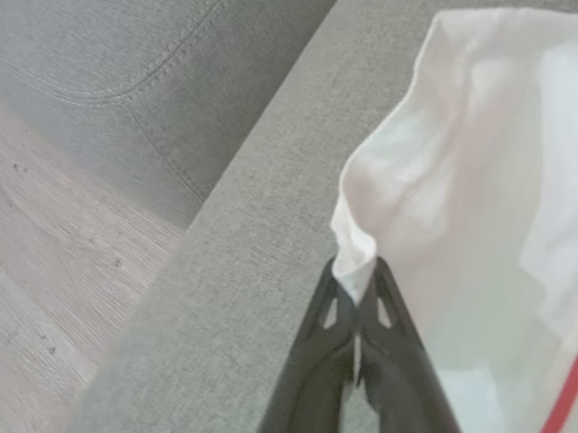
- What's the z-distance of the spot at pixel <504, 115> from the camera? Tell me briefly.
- The spot at pixel <504, 115> sits about 130 mm away.
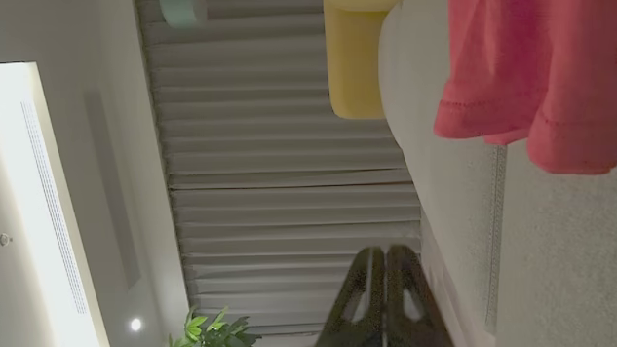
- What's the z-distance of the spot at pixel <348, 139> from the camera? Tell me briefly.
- The spot at pixel <348, 139> sits about 3798 mm away.
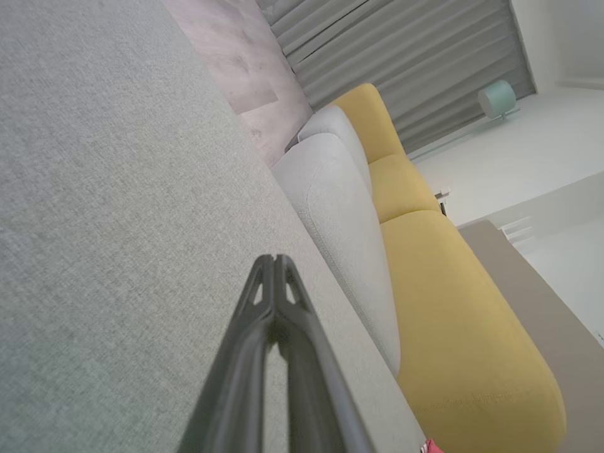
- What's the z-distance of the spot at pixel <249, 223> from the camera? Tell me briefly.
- The spot at pixel <249, 223> sits about 274 mm away.
